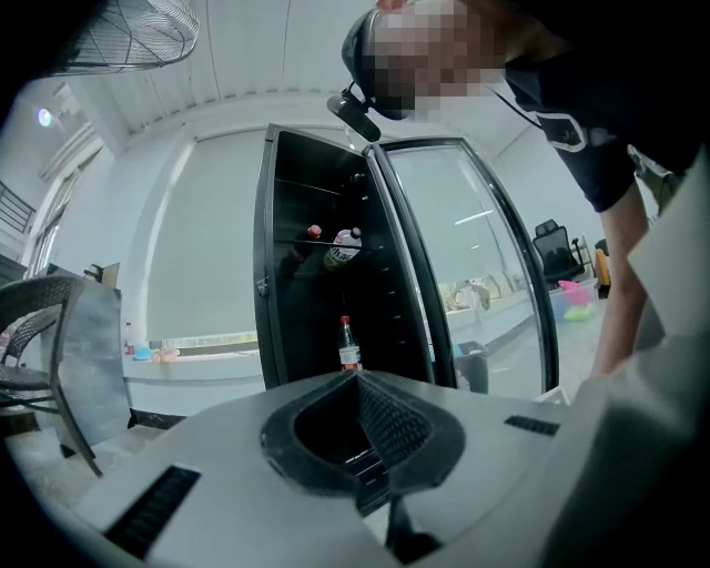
Q1. In terms of depth, which comes first from the camera: the spot at x=253, y=204 or the spot at x=447, y=143?
A1. the spot at x=447, y=143

Q2. From the viewpoint of this shot, is the spot at x=223, y=263 under 510 mm away?
A2. nope

Q3. distance camera the spot at x=382, y=173
A3. 539 mm

Q4. Could you work out the distance between the spot at x=269, y=222 and the spot at x=223, y=263?
A4. 1107 mm

Q5. What distance separates the spot at x=393, y=156 from the spot at x=447, y=143?
A5. 262 mm

Q6. Estimate, in the real 3D scene, the distance from the spot at x=253, y=204 to the spot at x=382, y=173.
A6. 1198 mm

